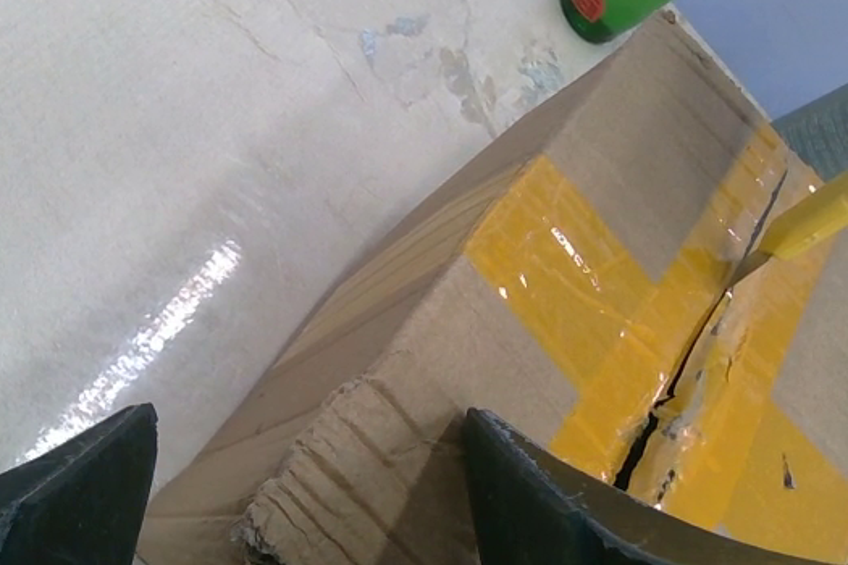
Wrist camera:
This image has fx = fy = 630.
(1) to avoid bumping into the yellow utility knife located at (818, 217), should the gripper go left or right?
Solution: Left.
(2) Does the box located at (545, 296) lie more than 3 centimeters away from the gripper's fingertips in a direct line?
Solution: Yes.
